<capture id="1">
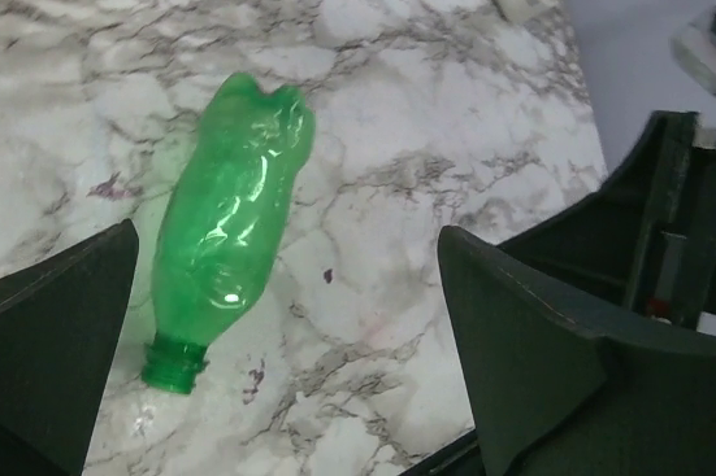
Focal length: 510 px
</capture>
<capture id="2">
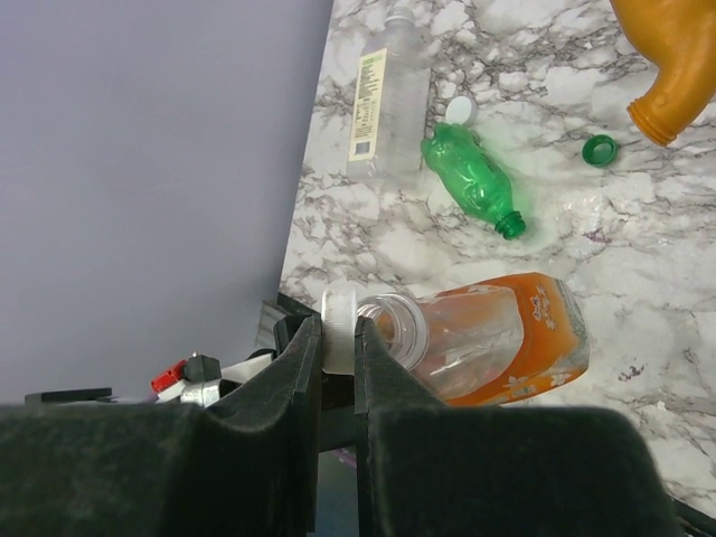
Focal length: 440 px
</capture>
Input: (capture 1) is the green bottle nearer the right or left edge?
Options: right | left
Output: left
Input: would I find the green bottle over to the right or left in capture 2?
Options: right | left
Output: right
